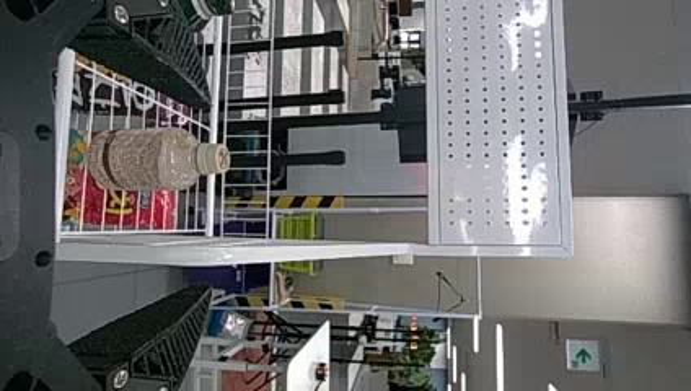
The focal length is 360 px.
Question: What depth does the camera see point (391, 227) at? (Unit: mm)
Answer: around 2155 mm

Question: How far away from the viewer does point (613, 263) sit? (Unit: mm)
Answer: around 1933 mm

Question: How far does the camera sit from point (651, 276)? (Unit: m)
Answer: around 1.895 m

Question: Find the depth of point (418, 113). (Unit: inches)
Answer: around 56.3 in

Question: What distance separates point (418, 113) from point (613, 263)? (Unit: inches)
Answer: around 57.6 in

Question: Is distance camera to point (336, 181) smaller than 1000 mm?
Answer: no

